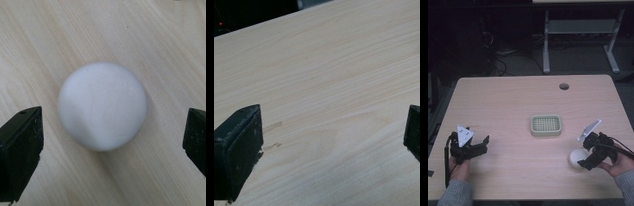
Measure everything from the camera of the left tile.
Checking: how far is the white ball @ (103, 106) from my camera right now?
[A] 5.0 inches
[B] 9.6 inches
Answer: [A] 5.0 inches
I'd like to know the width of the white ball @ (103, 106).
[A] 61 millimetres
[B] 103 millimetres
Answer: [A] 61 millimetres
